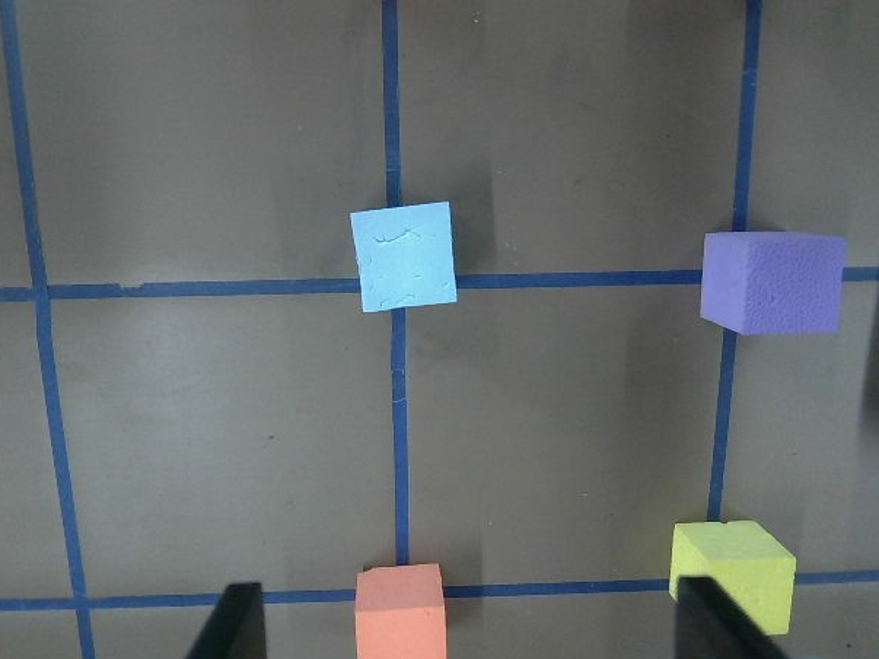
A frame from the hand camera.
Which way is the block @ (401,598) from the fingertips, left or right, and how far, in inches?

Should be 0.9 in to the left.

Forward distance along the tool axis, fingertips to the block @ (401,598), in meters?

Around 0.293 m forward.

